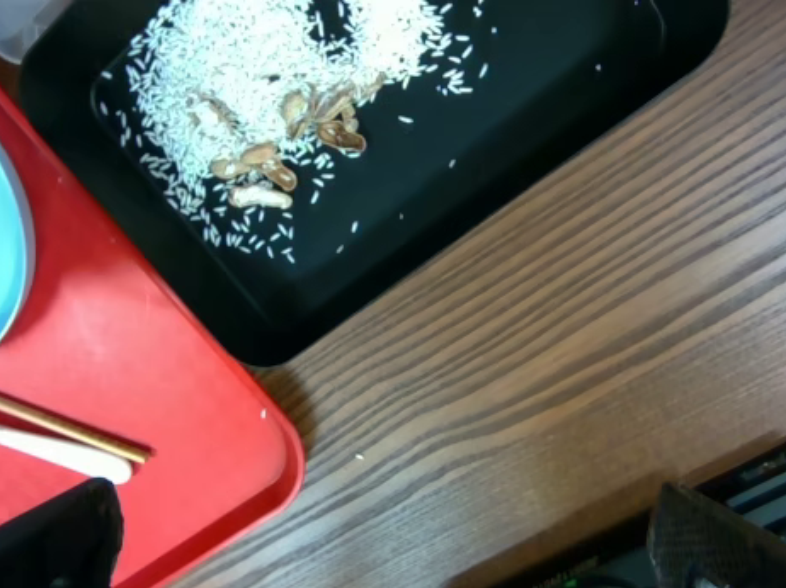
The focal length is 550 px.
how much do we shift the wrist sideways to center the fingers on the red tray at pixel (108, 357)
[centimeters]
Left 17.1 cm
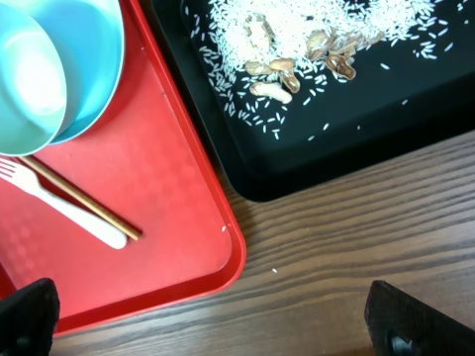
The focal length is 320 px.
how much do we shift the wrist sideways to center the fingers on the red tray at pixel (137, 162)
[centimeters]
Left 7.2 cm
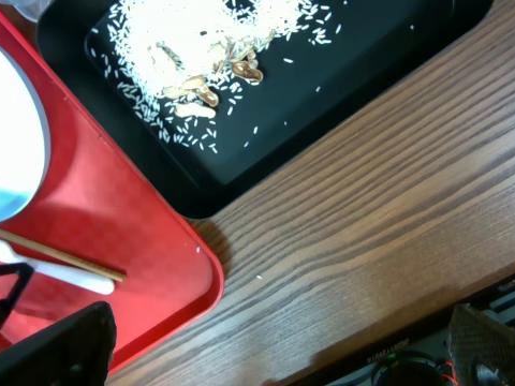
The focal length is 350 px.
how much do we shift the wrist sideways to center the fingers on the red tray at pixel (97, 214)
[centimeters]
Left 17.8 cm
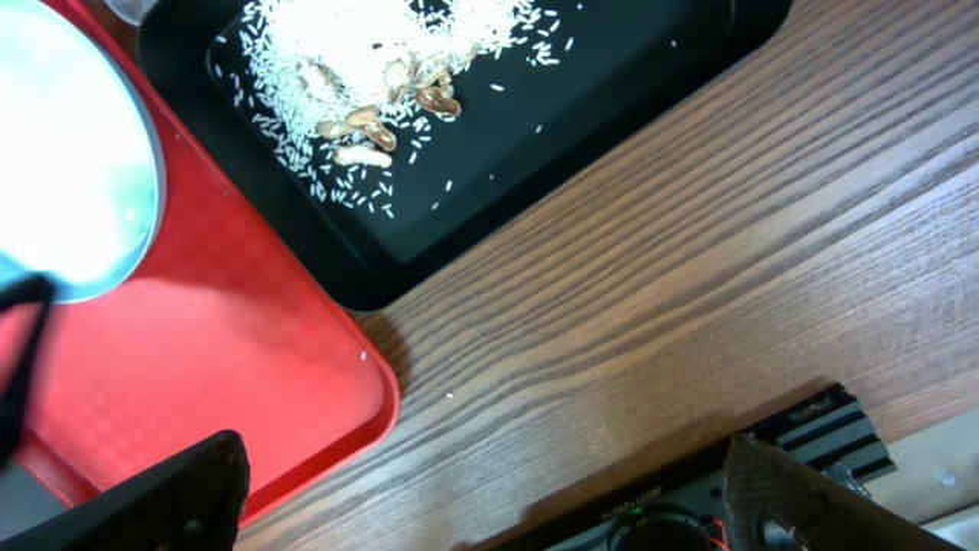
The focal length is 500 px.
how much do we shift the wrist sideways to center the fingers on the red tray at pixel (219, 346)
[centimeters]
Left 18.6 cm
